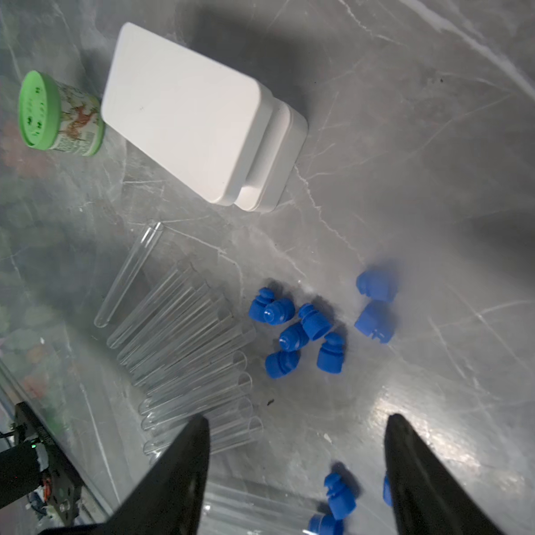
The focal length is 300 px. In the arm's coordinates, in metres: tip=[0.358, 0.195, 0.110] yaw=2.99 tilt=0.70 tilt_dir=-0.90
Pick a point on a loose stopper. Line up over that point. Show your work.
Loose stopper: pixel (339, 493)
Spot straight below the gripper: (376, 351)
Offset right in the picture ≈ -0.020 m
Offset up in the picture ≈ -0.086 m
Picture right, in the arm's axes = (cos(yaw), sin(yaw)) = (cos(2.99), sin(2.99)) = (-0.989, 0.151)
Picture up, in the arm's axes = (-sin(yaw), cos(yaw)) = (-0.151, -0.989)
Move = offset right · picture right + offset up · picture up = -0.020 · (-0.989, 0.151) + (-0.086) · (-0.151, -0.989) = (0.033, 0.082) m
Goal = tip + move = (0.358, 0.195) + (0.033, 0.082) = (0.391, 0.277) m
Distance to move = √(0.033² + 0.082²) = 0.088 m
Lined up to begin with (within 0.02 m)? 0.088 ≥ 0.02, so no
